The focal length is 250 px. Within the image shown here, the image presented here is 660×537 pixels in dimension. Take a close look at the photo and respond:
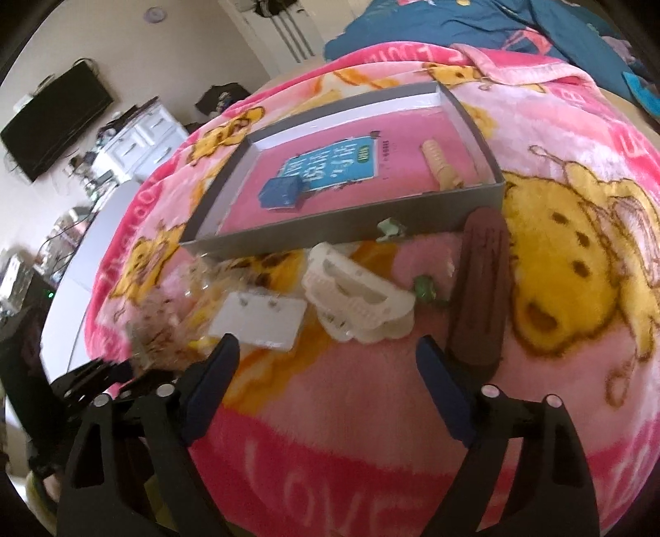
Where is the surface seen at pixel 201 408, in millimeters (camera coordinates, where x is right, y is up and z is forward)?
(-43, -46, 68)

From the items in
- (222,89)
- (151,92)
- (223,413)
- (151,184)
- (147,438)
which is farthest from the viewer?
(222,89)

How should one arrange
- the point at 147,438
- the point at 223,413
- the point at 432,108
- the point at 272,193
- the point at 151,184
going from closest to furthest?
1. the point at 147,438
2. the point at 223,413
3. the point at 272,193
4. the point at 432,108
5. the point at 151,184

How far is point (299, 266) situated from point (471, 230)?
0.422 ft

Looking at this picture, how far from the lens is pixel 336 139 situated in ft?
0.965

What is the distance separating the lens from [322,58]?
951 mm

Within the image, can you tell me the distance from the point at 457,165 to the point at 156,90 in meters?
2.278

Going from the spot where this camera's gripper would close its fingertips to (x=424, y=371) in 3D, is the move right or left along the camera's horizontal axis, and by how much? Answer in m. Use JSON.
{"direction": "right", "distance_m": 0.039}

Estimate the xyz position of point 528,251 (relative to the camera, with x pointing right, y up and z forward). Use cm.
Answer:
(12.9, 1.3, 12.6)

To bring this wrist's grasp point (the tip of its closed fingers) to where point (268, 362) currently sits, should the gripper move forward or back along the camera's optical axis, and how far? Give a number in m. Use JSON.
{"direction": "forward", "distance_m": 0.031}

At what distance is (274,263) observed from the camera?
0.211 m

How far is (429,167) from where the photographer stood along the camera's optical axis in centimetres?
20.1

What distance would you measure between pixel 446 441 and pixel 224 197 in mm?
342

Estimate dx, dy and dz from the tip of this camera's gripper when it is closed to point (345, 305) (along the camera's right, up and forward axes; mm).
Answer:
(8, 19, 5)

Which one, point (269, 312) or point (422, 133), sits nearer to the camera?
point (269, 312)

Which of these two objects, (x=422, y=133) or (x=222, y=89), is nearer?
(x=422, y=133)

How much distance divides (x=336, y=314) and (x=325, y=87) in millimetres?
527

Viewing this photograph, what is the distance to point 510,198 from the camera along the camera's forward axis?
15.2 centimetres

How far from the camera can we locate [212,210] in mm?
290

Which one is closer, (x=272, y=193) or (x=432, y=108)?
(x=272, y=193)

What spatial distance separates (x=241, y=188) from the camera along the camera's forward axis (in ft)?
1.069

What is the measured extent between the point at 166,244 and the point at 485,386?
1.383 feet

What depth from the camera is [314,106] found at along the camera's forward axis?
416 millimetres

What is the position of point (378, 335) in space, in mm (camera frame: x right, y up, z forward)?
(27, -34, 131)

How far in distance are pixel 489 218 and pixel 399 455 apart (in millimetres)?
148

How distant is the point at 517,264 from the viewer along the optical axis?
0.126 metres

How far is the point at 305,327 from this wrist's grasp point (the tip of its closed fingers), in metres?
0.039
